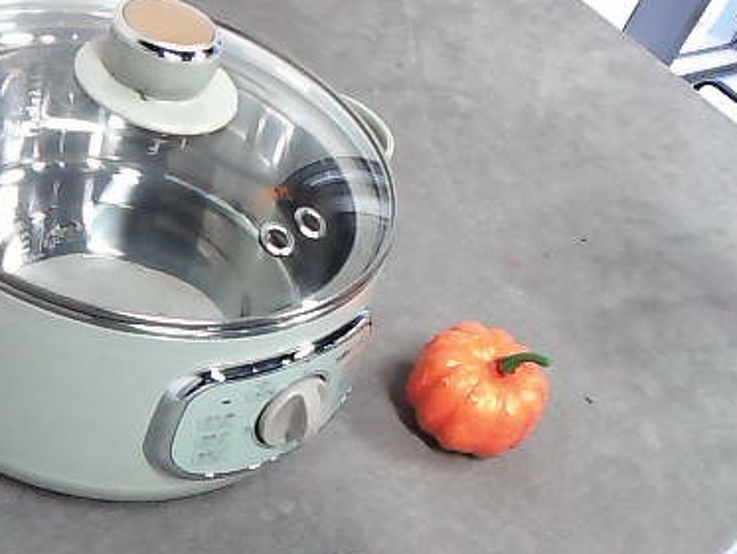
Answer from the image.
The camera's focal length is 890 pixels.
How far should the jaws open to grab the pumpkin seen at (475, 384) in mm? Answer: ~78 mm
Looking at the picture, what's the actual width of the round knob seen at (291, 416) in mm? Answer: ~37 mm
what's the real distance the lid seen at (216, 206) to the pumpkin seen at (475, 384)
(Unit: mm) Answer: ~178 mm
